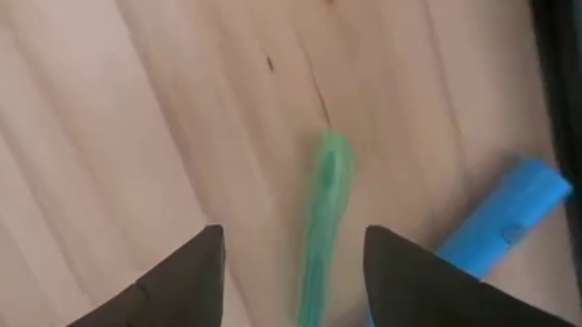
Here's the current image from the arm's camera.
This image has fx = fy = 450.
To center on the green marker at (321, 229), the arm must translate right.
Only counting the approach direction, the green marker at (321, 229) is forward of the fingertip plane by 5 cm.
